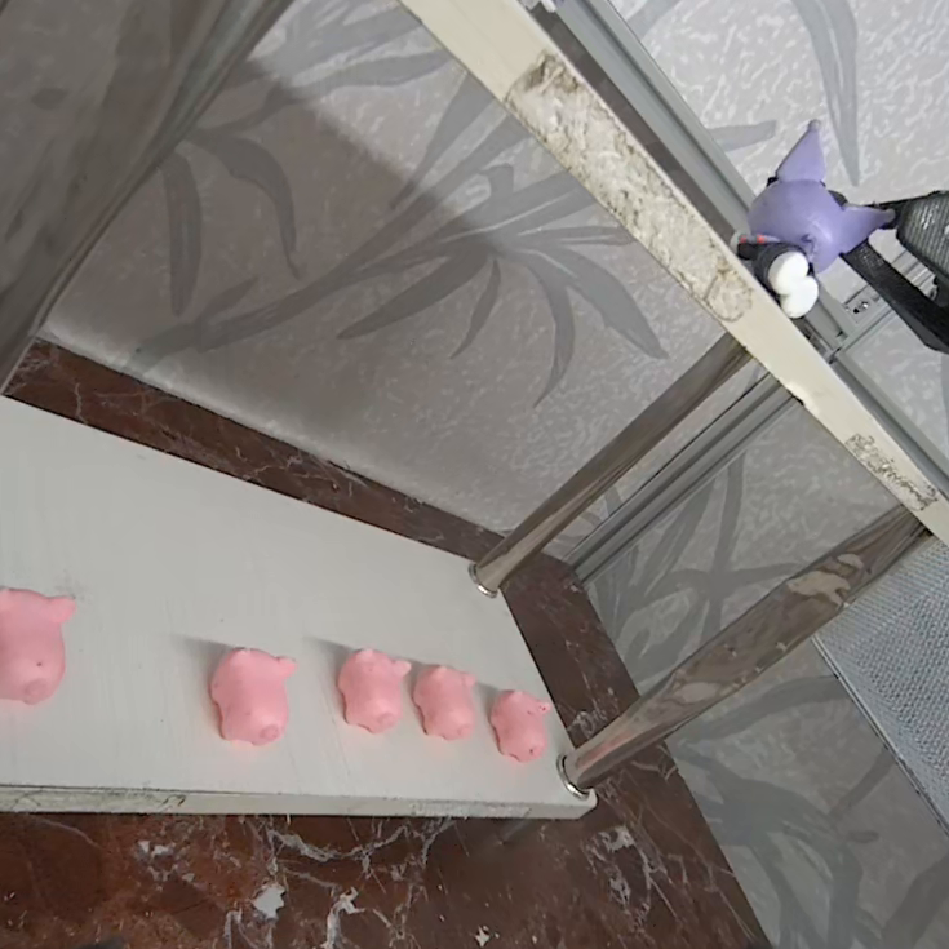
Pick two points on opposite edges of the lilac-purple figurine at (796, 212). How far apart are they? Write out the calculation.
Actual size ≈ 3.7 cm
Endpoints: (767, 186), (844, 255)
Size in the image = √((844 − 767)² + (255 − 186)²) = 103 px
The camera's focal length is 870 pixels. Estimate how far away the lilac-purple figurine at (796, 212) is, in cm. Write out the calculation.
Distance from the camera = focal length × actual size / size in the image = 870 × 3.7 / 103 = 31.3 cm
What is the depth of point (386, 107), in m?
0.613
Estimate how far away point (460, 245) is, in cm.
71.6
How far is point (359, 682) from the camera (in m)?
0.460
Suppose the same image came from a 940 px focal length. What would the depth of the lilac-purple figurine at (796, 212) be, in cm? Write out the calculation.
Distance from the camera = focal length × actual size / size in the image = 940 × 3.7 / 103 = 33.8 cm
